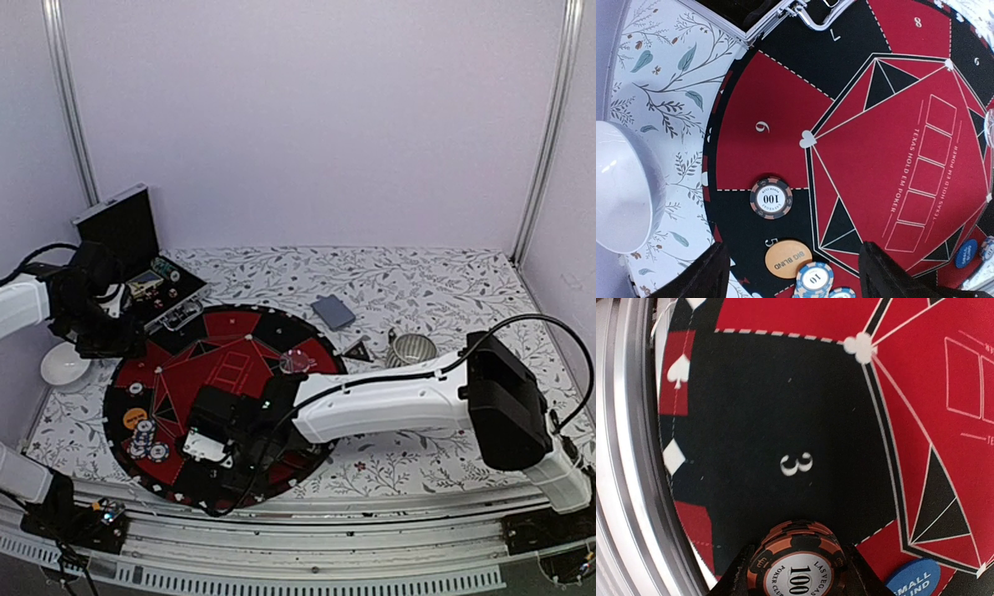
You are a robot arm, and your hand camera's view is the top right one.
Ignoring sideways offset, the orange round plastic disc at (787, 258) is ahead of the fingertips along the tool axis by 65 mm.
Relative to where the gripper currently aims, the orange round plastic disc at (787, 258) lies 6 mm to the left and 101 mm down.
